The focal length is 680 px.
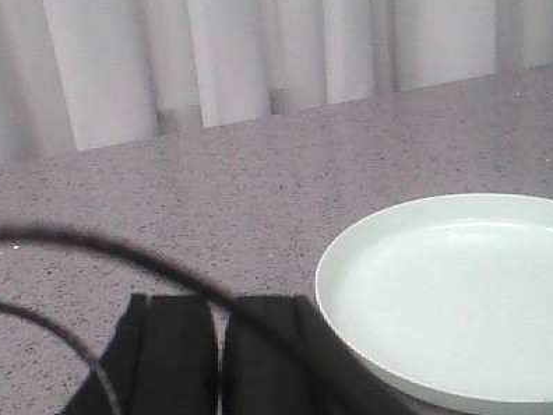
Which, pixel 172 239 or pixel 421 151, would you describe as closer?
pixel 172 239

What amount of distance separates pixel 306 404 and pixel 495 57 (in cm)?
69.2

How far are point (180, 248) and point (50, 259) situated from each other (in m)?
0.098

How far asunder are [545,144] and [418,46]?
0.207m

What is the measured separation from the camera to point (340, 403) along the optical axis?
0.277ft

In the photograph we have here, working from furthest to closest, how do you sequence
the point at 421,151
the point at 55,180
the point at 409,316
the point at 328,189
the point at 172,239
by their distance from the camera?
the point at 55,180, the point at 421,151, the point at 328,189, the point at 172,239, the point at 409,316

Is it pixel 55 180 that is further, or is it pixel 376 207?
pixel 55 180

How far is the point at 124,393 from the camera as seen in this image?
86 millimetres

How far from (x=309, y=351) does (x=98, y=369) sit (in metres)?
0.028

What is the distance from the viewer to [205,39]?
0.654 m

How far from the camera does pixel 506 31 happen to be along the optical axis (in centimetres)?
73.6

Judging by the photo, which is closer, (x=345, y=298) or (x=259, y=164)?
(x=345, y=298)

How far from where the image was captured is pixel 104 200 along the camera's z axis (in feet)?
1.877

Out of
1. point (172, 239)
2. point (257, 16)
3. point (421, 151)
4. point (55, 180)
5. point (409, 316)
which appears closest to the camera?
point (409, 316)

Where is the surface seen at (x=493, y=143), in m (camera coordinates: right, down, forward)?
(0.178, -0.053, 0.580)

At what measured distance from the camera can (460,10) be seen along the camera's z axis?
0.694 m

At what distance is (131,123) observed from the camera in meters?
0.688

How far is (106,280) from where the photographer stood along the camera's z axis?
46.1 cm

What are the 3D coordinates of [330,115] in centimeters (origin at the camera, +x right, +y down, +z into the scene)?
(5.3, -9.2, 68.5)

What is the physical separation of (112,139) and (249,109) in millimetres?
144

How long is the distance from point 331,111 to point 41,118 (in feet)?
0.976

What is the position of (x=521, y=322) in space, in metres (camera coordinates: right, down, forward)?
(0.128, 0.060, 0.375)

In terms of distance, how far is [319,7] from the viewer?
0.676 m
